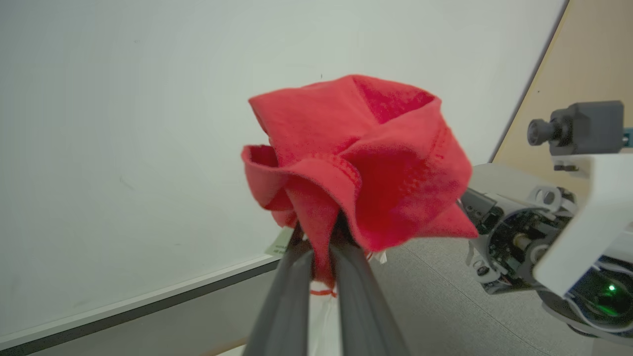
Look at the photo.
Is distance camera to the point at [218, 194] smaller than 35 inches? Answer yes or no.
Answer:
yes
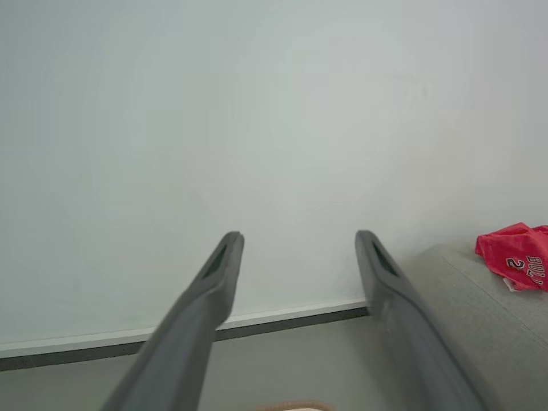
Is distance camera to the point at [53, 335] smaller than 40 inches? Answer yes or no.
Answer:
yes
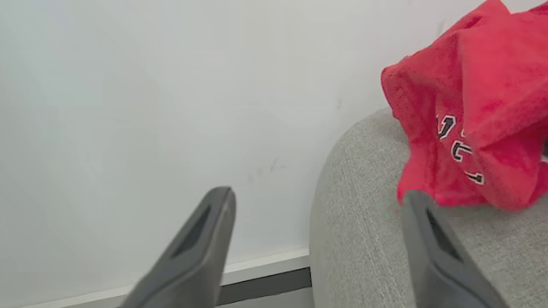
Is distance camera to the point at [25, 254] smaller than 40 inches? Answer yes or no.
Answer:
yes
